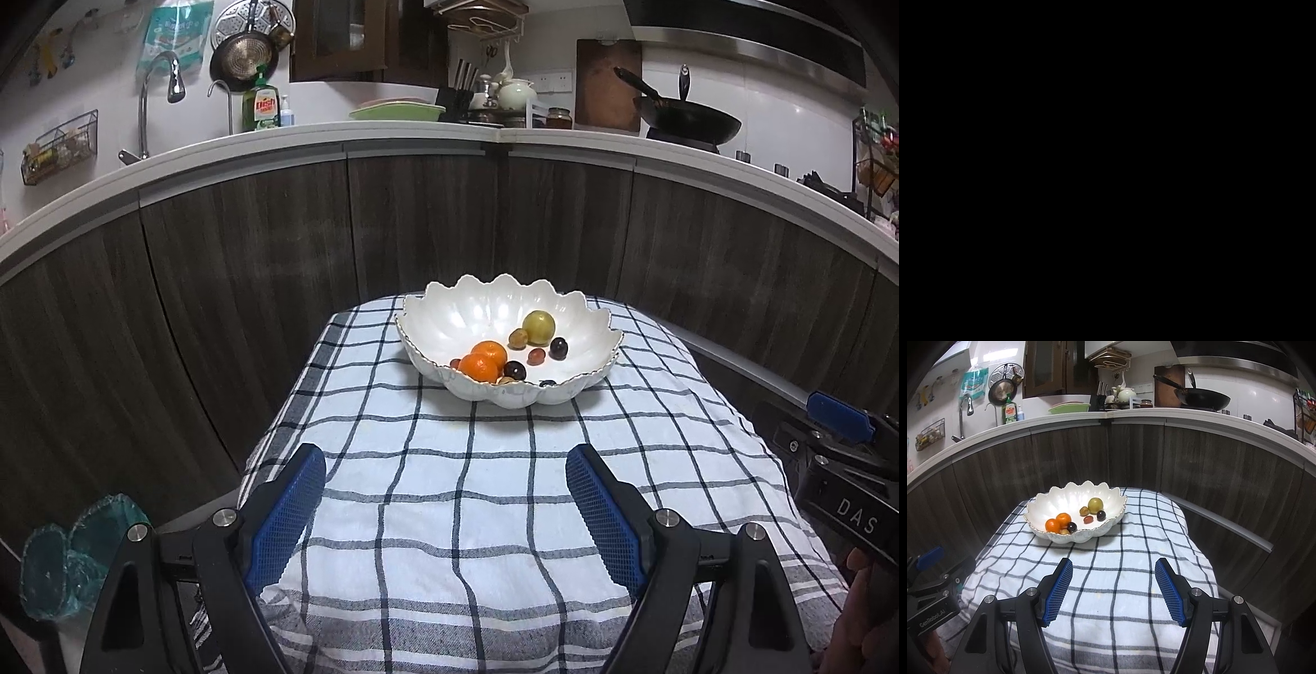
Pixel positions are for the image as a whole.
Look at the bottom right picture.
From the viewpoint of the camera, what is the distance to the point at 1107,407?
114.0 cm

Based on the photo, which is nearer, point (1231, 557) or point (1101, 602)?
point (1101, 602)

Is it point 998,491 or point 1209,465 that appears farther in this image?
point 998,491

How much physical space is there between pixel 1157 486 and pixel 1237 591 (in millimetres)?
665

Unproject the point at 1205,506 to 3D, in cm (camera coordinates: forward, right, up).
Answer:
(56.4, 37.1, 4.6)

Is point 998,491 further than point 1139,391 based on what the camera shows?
No

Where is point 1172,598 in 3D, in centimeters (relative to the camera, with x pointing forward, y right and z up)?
(7.8, 3.4, -4.6)

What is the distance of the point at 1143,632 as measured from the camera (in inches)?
7.33

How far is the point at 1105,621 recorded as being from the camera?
0.208 meters

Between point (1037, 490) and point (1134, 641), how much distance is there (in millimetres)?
736

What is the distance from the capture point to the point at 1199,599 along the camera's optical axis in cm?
6.6

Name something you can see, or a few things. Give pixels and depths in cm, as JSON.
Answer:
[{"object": "yellow-green fruit", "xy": [1095, 505], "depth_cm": 44.9}, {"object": "white scalloped bowl", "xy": [1050, 505], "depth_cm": 47.8}]

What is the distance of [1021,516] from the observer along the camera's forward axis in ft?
1.548

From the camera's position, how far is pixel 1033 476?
0.659 meters

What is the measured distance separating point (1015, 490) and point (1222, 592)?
1120mm

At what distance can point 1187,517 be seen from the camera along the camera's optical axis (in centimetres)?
65.0

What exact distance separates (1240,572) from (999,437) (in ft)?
3.891

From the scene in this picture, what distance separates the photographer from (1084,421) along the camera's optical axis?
70.1 cm
